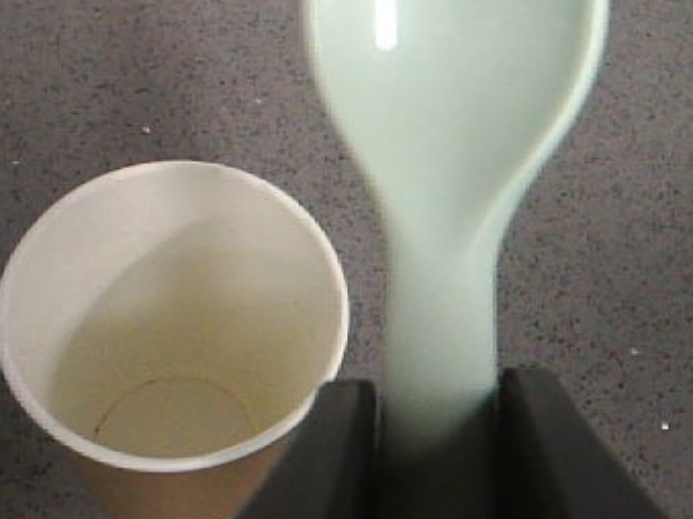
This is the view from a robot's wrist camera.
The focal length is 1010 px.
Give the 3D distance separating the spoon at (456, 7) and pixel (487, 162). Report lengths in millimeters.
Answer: about 20 millimeters
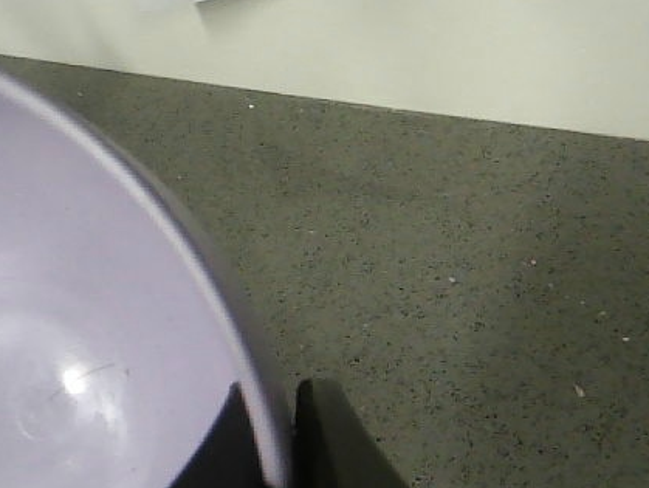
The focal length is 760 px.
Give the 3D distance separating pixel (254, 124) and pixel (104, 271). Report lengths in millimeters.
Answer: about 492 millimeters
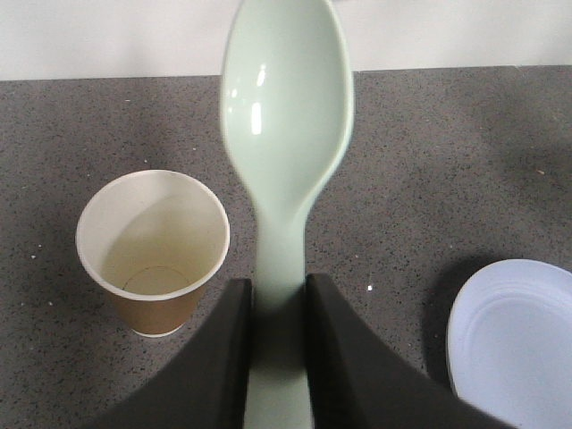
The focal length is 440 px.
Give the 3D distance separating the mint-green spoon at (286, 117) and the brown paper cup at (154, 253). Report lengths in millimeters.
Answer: about 264 millimeters
